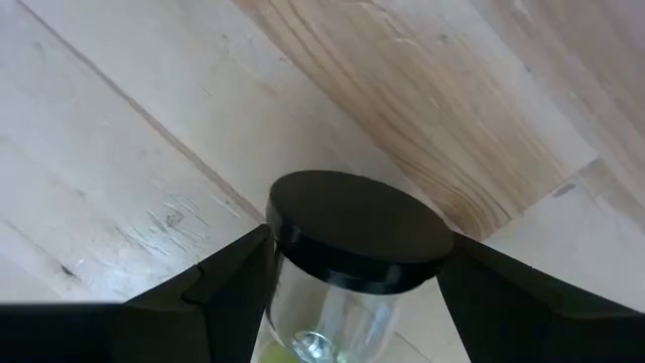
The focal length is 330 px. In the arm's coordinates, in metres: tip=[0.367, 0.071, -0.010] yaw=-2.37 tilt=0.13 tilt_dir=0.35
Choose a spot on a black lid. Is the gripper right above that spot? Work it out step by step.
Black lid: pixel (361, 235)
Going straight down, the gripper lands at: (354, 239)
Gap right in the picture ≈ 0.002 m
Gap up in the picture ≈ 0.013 m
Picture right, in the arm's axes = (cos(yaw), sin(yaw)) = (cos(-2.37), sin(-2.37)) = (-0.717, -0.697)
Picture up, in the arm's axes = (-sin(yaw), cos(yaw)) = (0.697, -0.717)
Move = gap right · picture right + gap up · picture up = 0.002 · (-0.717, -0.697) + 0.013 · (0.697, -0.717) = (0.008, -0.011) m
New position = tip + move = (0.367, 0.071) + (0.008, -0.011) = (0.375, 0.060) m
Length of the move = √(0.008² + (-0.011)²) = 0.014 m
Lined up (within 0.02 m)? 0.014 < 0.02, so yes
